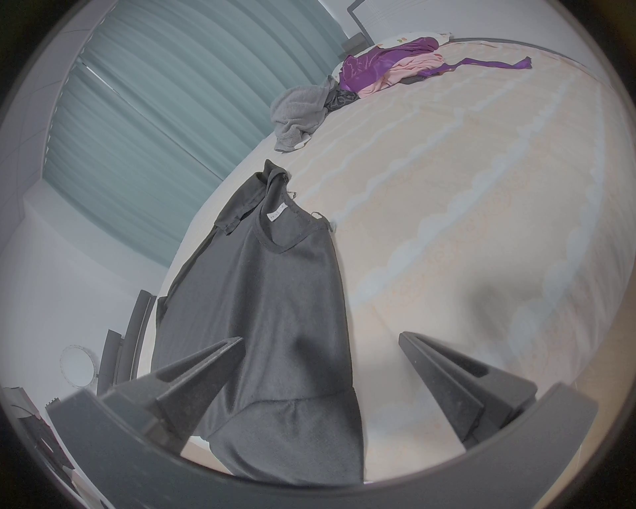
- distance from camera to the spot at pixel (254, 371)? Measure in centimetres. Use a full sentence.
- The z-distance from the camera to the spot at pixel (254, 371) is 12.0 cm.
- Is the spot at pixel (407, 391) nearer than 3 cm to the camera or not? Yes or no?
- No.
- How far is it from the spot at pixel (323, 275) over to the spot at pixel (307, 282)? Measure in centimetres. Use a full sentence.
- As the crow flies, the spot at pixel (323, 275) to the spot at pixel (307, 282) is 1.5 cm.
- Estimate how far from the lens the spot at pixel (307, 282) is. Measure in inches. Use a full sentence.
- Relative to the camera, the spot at pixel (307, 282) sits at a depth of 5.5 in.
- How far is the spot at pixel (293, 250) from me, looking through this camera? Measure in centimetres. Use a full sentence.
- The depth of the spot at pixel (293, 250) is 17.1 cm.
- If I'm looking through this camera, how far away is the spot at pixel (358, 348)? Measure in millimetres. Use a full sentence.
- The z-distance from the camera to the spot at pixel (358, 348) is 94 mm.
